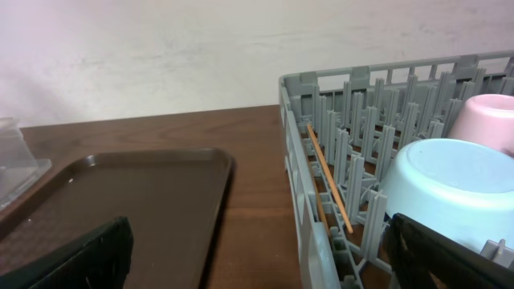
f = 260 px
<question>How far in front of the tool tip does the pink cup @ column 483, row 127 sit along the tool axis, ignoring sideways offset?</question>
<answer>18.5cm.</answer>
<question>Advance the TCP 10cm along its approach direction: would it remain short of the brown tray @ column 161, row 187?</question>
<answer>Yes.</answer>
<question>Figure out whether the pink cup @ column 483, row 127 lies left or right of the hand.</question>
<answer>Right.</answer>
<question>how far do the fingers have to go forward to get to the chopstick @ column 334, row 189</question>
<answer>19.7cm.</answer>
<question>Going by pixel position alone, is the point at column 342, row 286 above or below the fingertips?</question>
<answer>Below.</answer>
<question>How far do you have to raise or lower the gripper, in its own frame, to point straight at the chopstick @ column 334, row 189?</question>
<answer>Down by 11.4cm.</answer>
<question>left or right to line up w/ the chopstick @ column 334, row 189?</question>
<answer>Right.</answer>
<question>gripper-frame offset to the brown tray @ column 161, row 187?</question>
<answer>Left by 14.3cm / down by 15.5cm / forward by 26.0cm.</answer>
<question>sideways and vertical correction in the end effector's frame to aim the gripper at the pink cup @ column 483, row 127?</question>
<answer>Right by 24.0cm / down by 2.6cm.</answer>
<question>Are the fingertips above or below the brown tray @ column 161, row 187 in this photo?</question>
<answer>Below.</answer>
